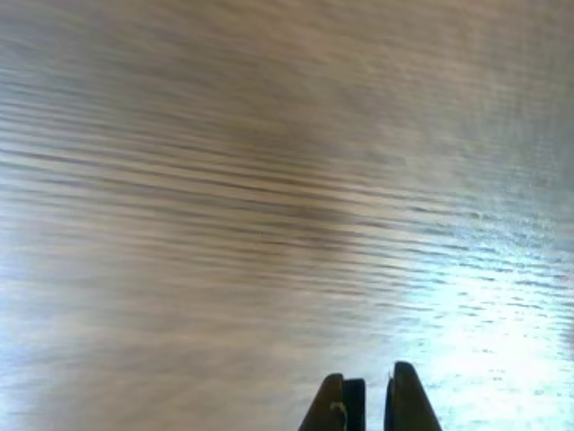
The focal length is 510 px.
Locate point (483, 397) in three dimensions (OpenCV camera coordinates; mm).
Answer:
(53, 49, 131)

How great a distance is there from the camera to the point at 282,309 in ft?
0.38

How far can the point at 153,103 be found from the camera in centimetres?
9.5

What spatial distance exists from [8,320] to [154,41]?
70mm

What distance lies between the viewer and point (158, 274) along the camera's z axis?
0.11 meters

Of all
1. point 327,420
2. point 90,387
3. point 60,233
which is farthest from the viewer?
point 90,387

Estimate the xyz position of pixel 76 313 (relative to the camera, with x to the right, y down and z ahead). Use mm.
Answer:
(-45, 21, 117)

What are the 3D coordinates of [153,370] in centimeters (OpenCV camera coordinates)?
(-3.1, 3.7, 12.5)

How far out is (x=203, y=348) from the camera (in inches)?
4.80

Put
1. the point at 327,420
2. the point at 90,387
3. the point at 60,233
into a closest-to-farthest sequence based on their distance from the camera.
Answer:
the point at 327,420
the point at 60,233
the point at 90,387

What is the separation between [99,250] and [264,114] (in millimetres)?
45

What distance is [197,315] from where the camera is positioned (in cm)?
11.7

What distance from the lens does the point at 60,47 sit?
3.56 inches

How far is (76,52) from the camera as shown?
0.09m

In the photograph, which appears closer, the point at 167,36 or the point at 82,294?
the point at 167,36

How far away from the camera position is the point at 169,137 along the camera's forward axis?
0.321ft

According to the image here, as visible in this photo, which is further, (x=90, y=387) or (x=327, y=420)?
(x=90, y=387)

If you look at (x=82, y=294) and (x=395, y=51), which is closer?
(x=395, y=51)

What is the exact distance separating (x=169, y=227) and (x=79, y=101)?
28 millimetres

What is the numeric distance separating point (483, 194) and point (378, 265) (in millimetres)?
27

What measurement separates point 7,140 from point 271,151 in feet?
0.15

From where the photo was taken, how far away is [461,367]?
12.5 centimetres
